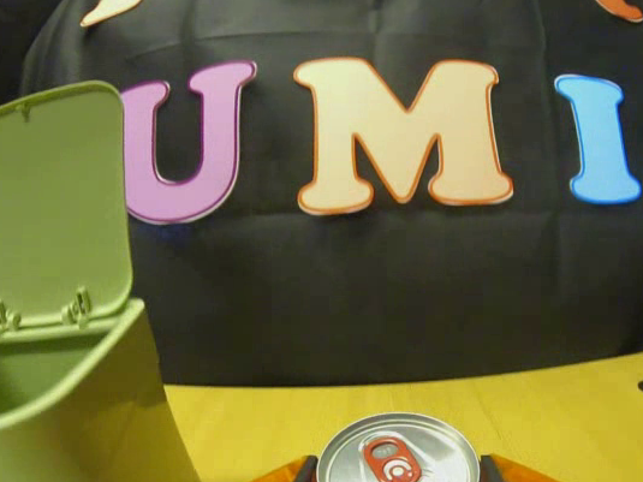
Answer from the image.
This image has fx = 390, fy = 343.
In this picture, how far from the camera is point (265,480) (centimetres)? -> about 11 centimeters
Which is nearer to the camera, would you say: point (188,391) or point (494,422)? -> point (494,422)
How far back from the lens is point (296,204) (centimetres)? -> about 60 centimeters
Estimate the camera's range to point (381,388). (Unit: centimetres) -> about 58 centimeters
